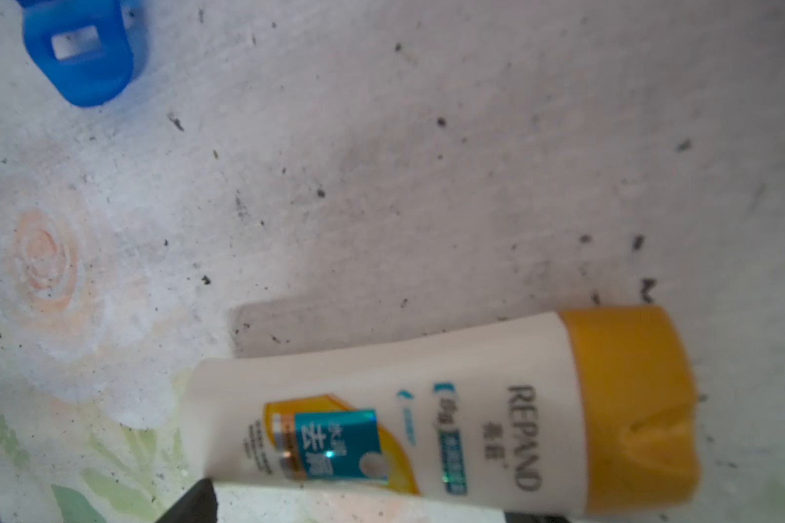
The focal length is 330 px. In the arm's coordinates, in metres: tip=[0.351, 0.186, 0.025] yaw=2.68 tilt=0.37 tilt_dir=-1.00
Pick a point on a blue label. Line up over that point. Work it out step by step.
Blue label: at (339, 438)
Where the gripper would land: (377, 448)
Gap right in the image ≈ -0.003 m
Gap up in the image ≈ 0.022 m
Image right, in the arm's axes = (cos(yaw), sin(yaw)) = (cos(2.68), sin(2.68)) = (-0.895, 0.445)
Image up, in the arm's axes = (-sin(yaw), cos(yaw)) = (-0.445, -0.895)
Move = gap right × image right + gap up × image up = -0.003 × (-0.895, 0.445) + 0.022 × (-0.445, -0.895) = (-0.007, -0.021) m
New position = tip + move = (0.351, 0.186) + (-0.007, -0.021) = (0.344, 0.165) m
Distance to move = √((-0.007)² + (-0.021)²) = 0.022 m
Already lined up (within 0.02 m)? 0.022 ≥ 0.02, so no
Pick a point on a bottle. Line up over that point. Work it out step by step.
Bottle: at (536, 414)
Where the gripper would land: (377, 448)
Gap right in the image ≈ 0.039 m
Gap up in the image ≈ 0.036 m
Image right, in the arm's axes = (cos(yaw), sin(yaw)) = (cos(2.68), sin(2.68)) = (-0.895, 0.445)
Image up, in the arm's axes = (-sin(yaw), cos(yaw)) = (-0.445, -0.895)
Move = gap right × image right + gap up × image up = 0.039 × (-0.895, 0.445) + 0.036 × (-0.445, -0.895) = (-0.051, -0.015) m
New position = tip + move = (0.351, 0.186) + (-0.051, -0.015) = (0.300, 0.171) m
Distance to move = √((-0.051)² + (-0.015)²) = 0.053 m
Already lined up (within 0.02 m)? 0.053 ≥ 0.02, so no
